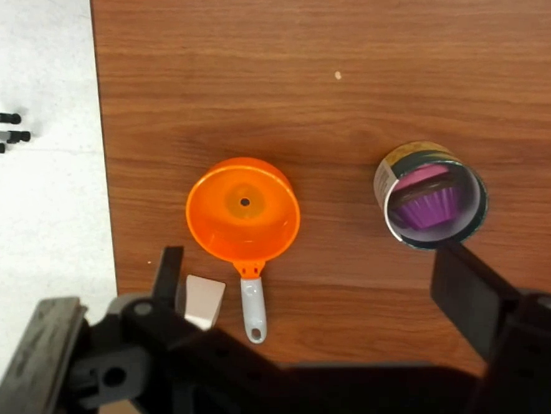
At what distance from the camera does the white shaker @ <204, 300> appear, in metres? approx. 0.382 m
Could you tell me how far apart the orange pan @ <244, 233> and the point at <60, 117> really are, in metres? approx. 0.931 m
Please tell me the depth of the orange pan @ <244, 233> as seen from the camera. (Unit: metres) approx. 0.389 m
Estimate depth: the pale grey handle @ <253, 306>. (Unit: metres) approx. 0.382 m
the point at <396, 382> vs the point at <340, 222>, which is further away the point at <340, 222>
